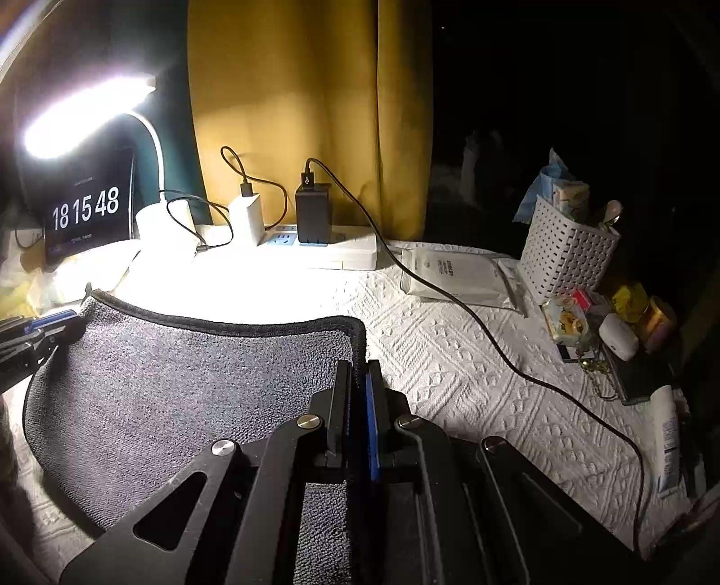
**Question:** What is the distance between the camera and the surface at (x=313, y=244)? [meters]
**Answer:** Depth: 0.329 m.

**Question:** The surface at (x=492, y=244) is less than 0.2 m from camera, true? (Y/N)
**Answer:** N.

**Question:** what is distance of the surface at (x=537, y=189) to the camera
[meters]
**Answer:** Approximately 0.285 m.

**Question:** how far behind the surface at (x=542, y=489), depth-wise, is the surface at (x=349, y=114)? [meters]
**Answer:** 0.226 m behind.

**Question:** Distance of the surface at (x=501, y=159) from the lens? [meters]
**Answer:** The surface at (x=501, y=159) sits about 0.299 m away.

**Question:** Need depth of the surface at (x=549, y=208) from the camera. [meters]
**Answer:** 0.263 m or so.

